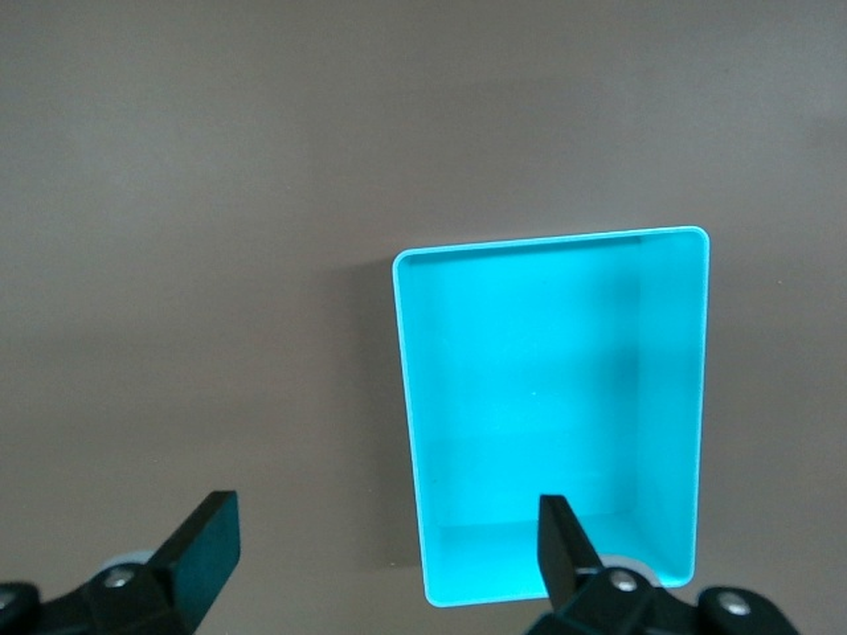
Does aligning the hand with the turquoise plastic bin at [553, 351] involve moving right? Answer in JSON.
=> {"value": true}
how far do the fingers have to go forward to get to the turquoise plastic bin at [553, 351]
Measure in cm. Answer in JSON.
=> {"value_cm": 34.2}
